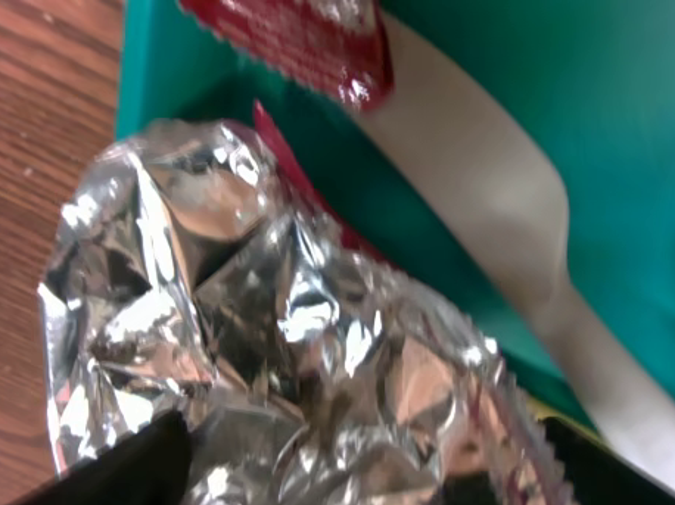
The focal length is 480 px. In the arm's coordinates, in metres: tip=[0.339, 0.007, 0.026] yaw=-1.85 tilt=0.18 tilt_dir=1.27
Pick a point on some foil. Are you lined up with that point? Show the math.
Foil: at (224, 321)
Going straight down, the gripper lands at: (358, 435)
Offset right in the picture ≈ -0.022 m
Offset up in the picture ≈ 0.027 m
Picture right, in the arm's axes = (cos(yaw), sin(yaw)) = (cos(-1.85), sin(-1.85)) = (-0.276, -0.961)
Picture up, in the arm's axes = (-sin(yaw), cos(yaw)) = (0.961, -0.276)
Move = offset right × picture right + offset up × picture up = -0.022 × (-0.276, -0.961) + 0.027 × (0.961, -0.276) = (0.032, 0.014) m
Target = tip + move = (0.339, 0.007) + (0.032, 0.014) = (0.371, 0.021) m
Length of the move = √(0.032² + 0.014²) = 0.035 m
Lined up (within 0.02 m)? 0.035 ≥ 0.02, so no
